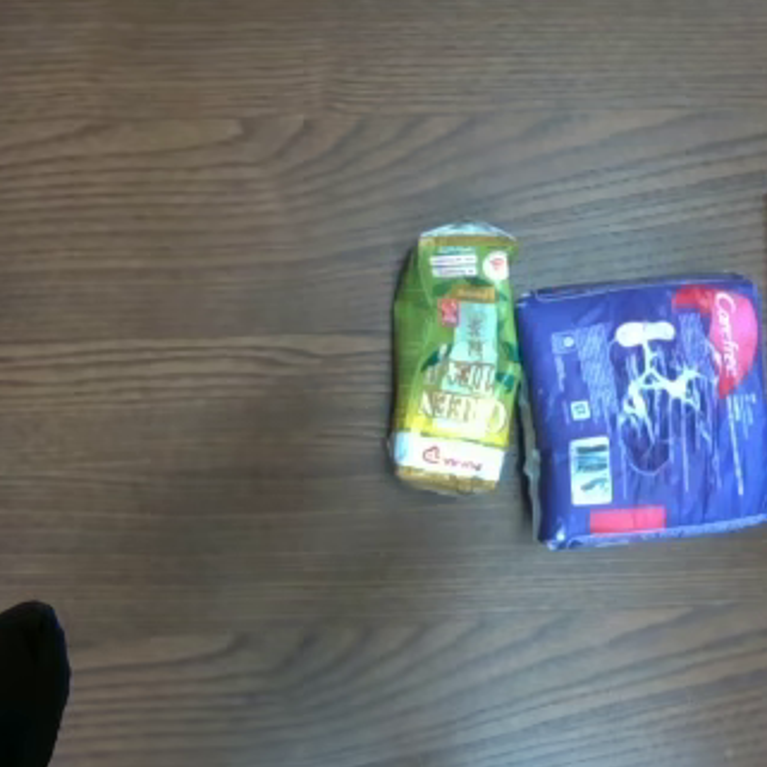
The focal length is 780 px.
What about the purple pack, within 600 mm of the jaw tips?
Yes.
